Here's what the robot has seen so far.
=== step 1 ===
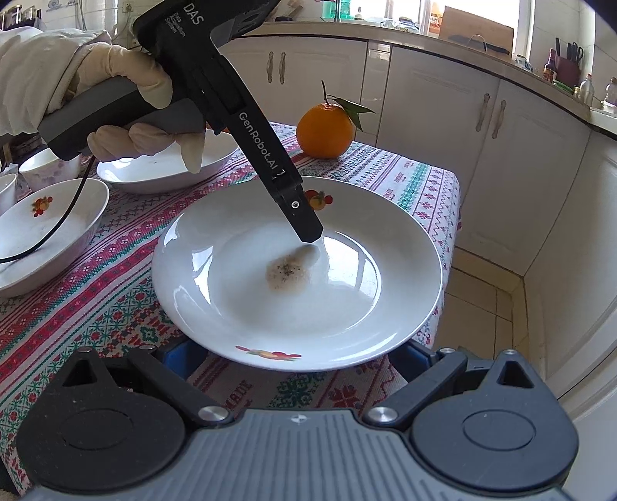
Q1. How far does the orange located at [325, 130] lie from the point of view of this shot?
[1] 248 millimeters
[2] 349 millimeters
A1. [2] 349 millimeters

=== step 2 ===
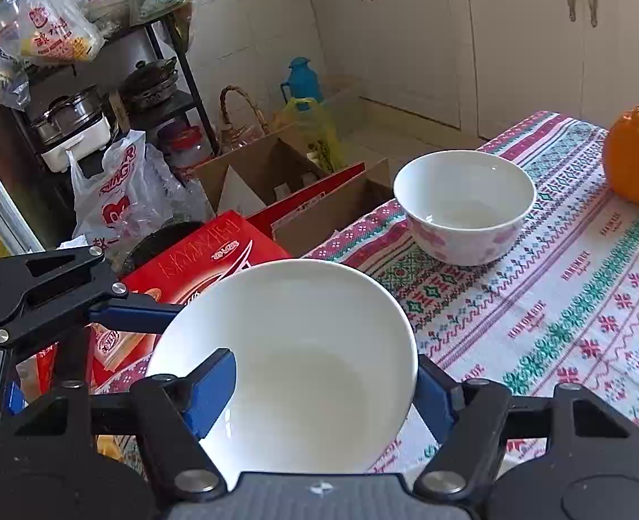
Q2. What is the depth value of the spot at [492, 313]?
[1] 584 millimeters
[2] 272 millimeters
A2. [2] 272 millimeters

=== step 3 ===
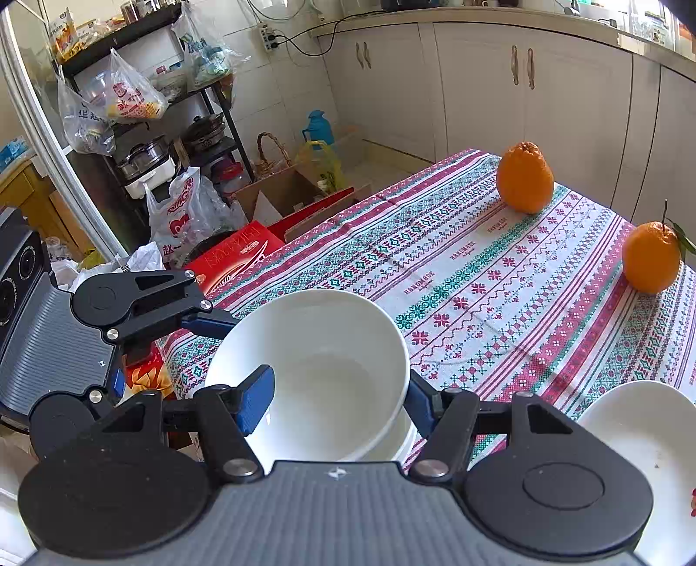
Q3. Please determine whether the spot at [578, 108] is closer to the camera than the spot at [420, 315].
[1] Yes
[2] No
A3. [2] No

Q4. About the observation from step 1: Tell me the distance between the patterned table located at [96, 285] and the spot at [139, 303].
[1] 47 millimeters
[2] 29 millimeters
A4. [1] 47 millimeters

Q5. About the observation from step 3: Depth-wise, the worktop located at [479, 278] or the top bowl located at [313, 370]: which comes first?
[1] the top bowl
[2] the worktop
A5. [1] the top bowl

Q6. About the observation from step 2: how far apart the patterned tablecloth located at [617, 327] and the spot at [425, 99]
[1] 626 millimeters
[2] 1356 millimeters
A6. [2] 1356 millimeters

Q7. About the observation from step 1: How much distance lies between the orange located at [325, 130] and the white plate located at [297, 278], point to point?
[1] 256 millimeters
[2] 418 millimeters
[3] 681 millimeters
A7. [1] 256 millimeters

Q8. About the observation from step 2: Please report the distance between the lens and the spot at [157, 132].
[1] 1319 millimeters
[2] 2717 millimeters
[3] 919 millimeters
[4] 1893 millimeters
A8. [1] 1319 millimeters

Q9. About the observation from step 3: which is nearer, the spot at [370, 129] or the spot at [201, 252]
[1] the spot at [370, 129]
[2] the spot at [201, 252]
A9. [2] the spot at [201, 252]

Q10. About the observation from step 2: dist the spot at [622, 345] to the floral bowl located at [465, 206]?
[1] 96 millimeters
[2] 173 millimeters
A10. [2] 173 millimeters

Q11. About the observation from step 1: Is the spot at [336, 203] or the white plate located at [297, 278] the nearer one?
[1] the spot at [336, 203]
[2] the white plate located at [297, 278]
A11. [2] the white plate located at [297, 278]

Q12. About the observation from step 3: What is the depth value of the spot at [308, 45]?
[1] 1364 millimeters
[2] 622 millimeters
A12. [1] 1364 millimeters

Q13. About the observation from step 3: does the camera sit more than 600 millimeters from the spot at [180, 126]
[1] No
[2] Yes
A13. [2] Yes

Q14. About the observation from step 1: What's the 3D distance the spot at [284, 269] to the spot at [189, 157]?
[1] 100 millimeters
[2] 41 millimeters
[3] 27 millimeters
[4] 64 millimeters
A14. [1] 100 millimeters

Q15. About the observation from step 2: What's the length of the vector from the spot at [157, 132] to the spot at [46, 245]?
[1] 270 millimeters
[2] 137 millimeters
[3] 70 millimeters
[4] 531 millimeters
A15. [4] 531 millimeters

